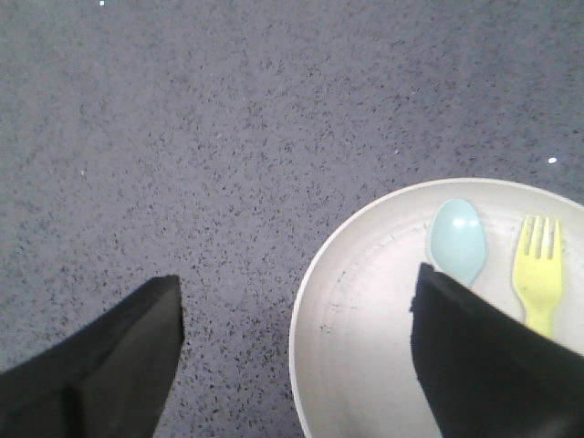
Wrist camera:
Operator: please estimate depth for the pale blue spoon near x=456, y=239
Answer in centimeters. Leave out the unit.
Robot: 27
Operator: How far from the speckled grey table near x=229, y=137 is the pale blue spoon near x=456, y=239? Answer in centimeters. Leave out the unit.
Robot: 19
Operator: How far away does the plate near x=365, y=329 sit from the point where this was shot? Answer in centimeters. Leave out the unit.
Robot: 26
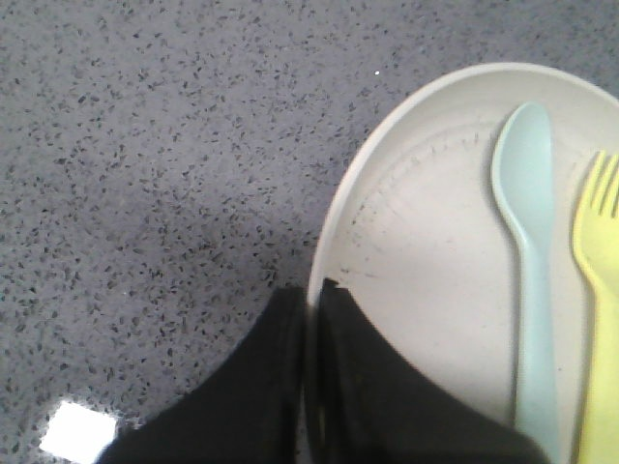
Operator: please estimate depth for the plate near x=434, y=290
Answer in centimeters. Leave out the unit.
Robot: 16
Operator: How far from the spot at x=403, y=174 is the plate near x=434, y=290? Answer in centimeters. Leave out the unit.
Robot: 4
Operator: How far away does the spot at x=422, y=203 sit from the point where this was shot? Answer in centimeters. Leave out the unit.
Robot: 16
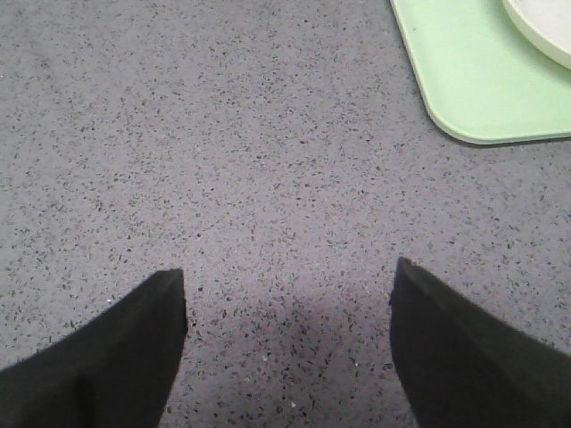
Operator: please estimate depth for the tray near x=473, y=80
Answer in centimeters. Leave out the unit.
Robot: 32
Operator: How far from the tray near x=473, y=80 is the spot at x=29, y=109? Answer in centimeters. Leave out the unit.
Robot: 32
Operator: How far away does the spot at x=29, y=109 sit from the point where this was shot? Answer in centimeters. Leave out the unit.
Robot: 31
